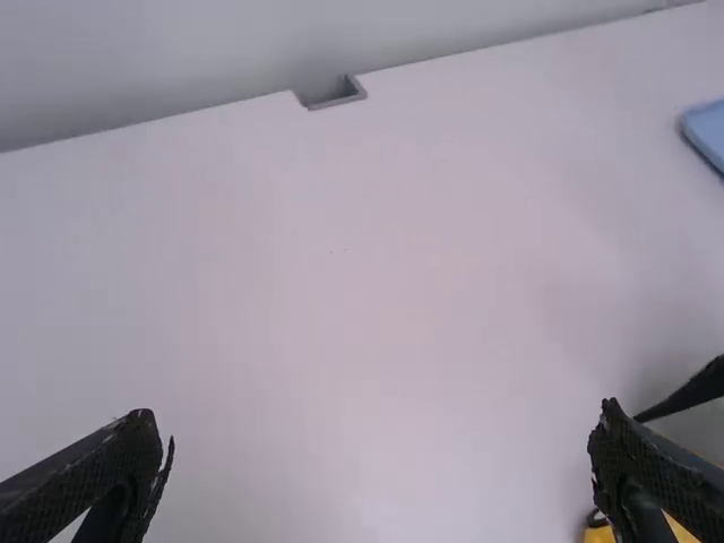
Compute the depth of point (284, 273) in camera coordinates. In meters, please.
About 0.315 meters
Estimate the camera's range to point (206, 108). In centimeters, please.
About 39.6 centimeters
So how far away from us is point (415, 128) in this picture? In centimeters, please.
About 41.5 centimeters
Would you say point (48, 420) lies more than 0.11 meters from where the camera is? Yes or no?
Yes
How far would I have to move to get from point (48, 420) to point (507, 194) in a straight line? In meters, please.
About 0.373 meters
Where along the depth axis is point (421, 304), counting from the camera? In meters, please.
About 0.326 meters
